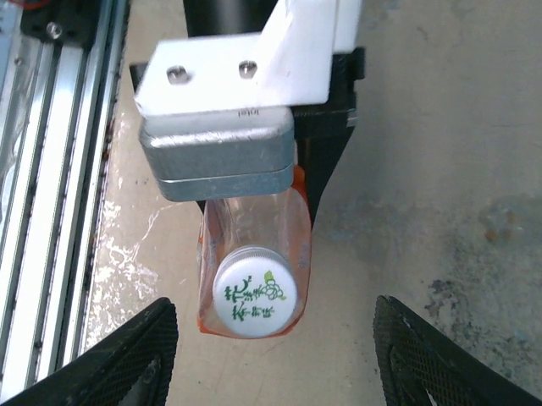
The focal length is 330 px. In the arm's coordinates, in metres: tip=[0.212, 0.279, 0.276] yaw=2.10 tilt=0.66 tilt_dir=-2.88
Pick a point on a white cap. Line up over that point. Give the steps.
White cap: at (255, 293)
Going straight down, the gripper lands at: (266, 304)
Gap right in the image ≈ -0.003 m
Gap up in the image ≈ 0.004 m
Image right, in the arm's axes = (cos(yaw), sin(yaw)) = (cos(2.10), sin(2.10)) = (-0.505, 0.863)
Image up, in the arm's axes = (-sin(yaw), cos(yaw)) = (-0.863, -0.505)
Move = gap right × image right + gap up × image up = -0.003 × (-0.505, 0.863) + 0.004 × (-0.863, -0.505) = (-0.002, -0.005) m
New position = tip + move = (0.212, 0.279) + (-0.002, -0.005) = (0.210, 0.274) m
Distance to move = √((-0.002)² + (-0.005)²) = 0.005 m
Lined up before the move (within 0.02 m)? 0.005 < 0.02, so yes
